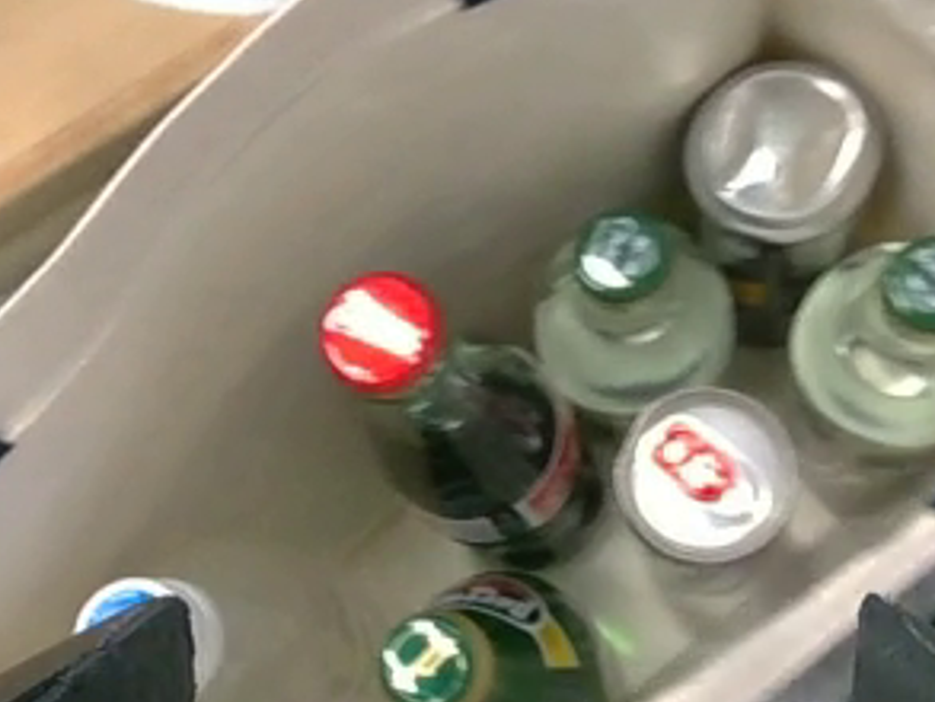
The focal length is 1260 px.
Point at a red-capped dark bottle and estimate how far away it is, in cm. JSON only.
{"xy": [441, 416], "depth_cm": 29.6}
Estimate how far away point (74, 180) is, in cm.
50.9
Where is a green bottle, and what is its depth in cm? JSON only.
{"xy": [486, 665], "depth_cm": 31.9}
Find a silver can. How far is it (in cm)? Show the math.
Pixel: (783, 157)
Edge pixels: (728, 275), (820, 68)
Span in pixels = √((820 − 728)² + (275 − 68)²) = 227 px
Real span ≈ 6.7 cm
Depth = focal length × real span / span in pixels = 1260 × 6.7 / 227 = 37.2 cm
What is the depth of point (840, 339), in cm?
38.1
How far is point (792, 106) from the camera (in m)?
0.364
